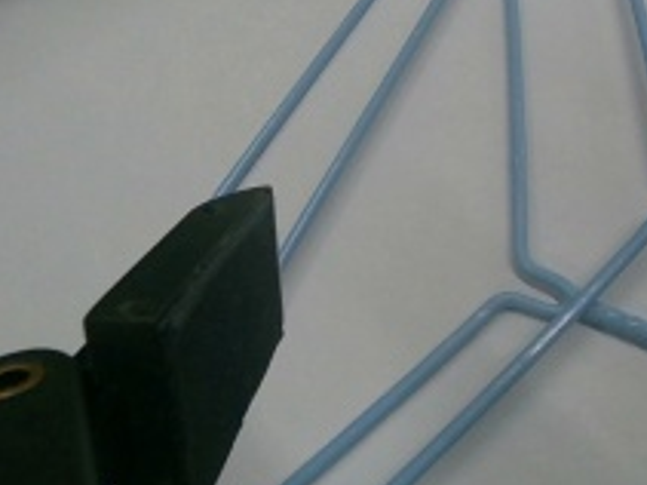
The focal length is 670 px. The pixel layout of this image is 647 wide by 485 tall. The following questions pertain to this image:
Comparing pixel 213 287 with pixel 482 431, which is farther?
pixel 482 431

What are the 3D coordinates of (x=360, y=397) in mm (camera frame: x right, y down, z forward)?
(11, 41, 182)

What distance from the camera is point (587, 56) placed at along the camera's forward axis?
0.215m

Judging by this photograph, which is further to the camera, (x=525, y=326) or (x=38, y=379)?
(x=525, y=326)

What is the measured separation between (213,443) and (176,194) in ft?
0.540

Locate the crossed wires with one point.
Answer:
(522, 139)

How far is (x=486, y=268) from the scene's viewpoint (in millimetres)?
189

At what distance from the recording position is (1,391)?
71 millimetres

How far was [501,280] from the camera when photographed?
18.6 centimetres

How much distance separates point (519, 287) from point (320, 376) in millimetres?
60

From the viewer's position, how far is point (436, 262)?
0.195m

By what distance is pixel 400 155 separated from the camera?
0.714 ft

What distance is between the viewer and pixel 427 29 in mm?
242

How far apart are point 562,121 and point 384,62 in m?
0.070

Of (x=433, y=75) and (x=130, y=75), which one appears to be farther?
(x=130, y=75)

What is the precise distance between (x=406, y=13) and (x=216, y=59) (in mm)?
75

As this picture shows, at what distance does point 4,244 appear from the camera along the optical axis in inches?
9.70

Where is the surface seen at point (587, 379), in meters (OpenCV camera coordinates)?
(0.068, 0.036, 0.165)
